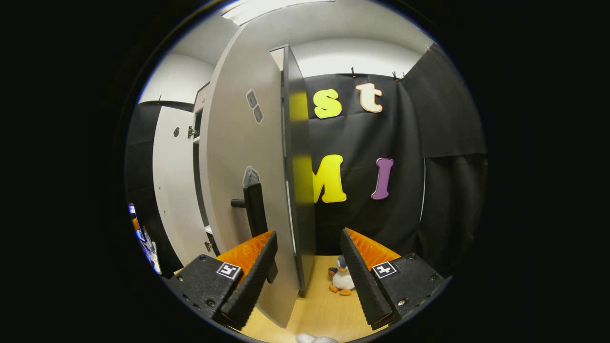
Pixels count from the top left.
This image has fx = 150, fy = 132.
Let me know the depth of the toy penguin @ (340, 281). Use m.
0.446 m.

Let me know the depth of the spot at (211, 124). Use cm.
Looks like 11.3 cm.

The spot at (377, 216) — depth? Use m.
I'd say 0.882 m.

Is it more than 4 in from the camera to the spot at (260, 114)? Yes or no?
yes

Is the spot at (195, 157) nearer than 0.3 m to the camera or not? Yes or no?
no

